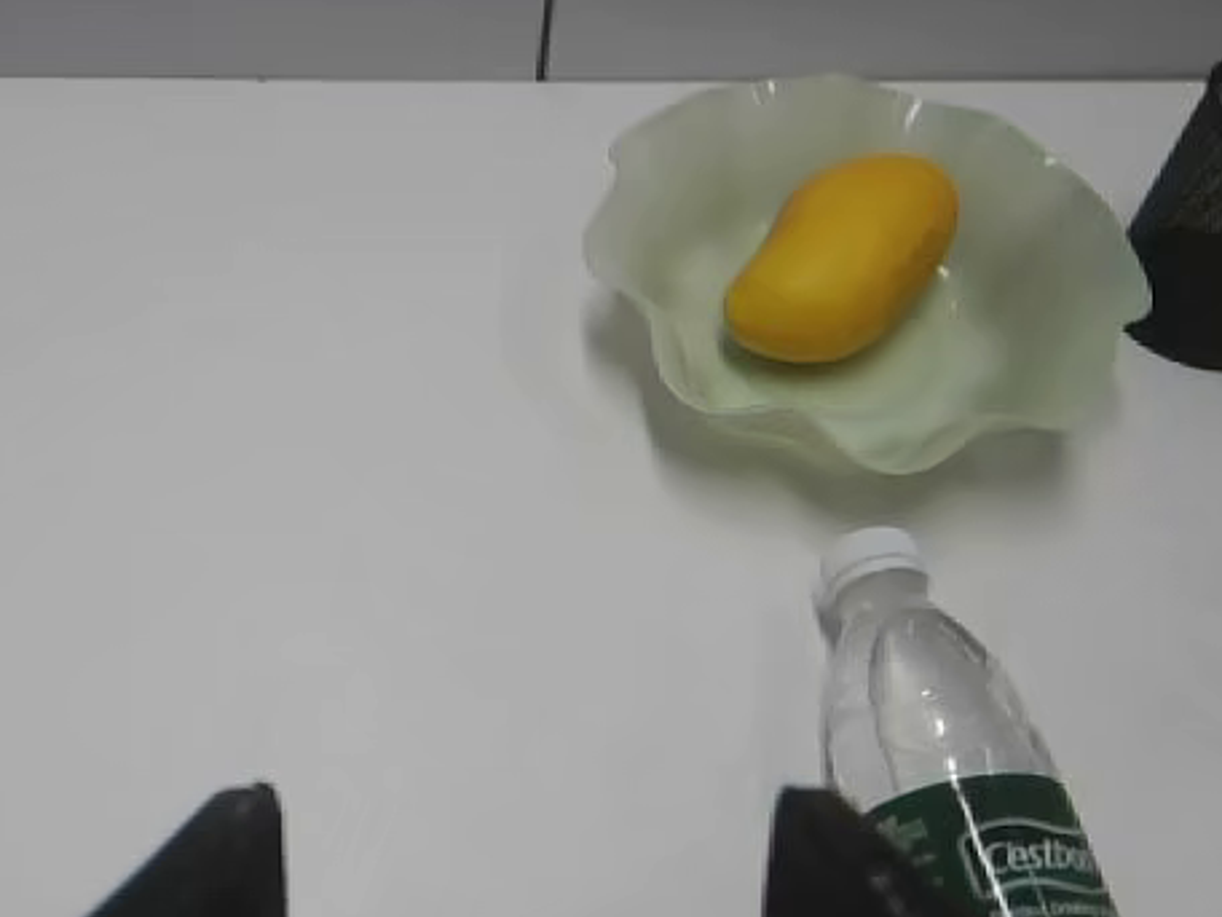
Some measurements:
Input: Would shoving the mango seen at <858, 239> leftward bring it closer to the middle of the picture?
A: yes
B: no
Output: A
Input: Starting a slow upward pan at the bottom of the picture, which would a viewer see before the other: the mango seen at <858, 239> or the bottle seen at <936, 752>?
A: the bottle
B: the mango
Output: A
Input: If the mango seen at <858, 239> were shoved to the left across the picture, would it head toward the middle or the edge?
A: the middle
B: the edge
Output: A
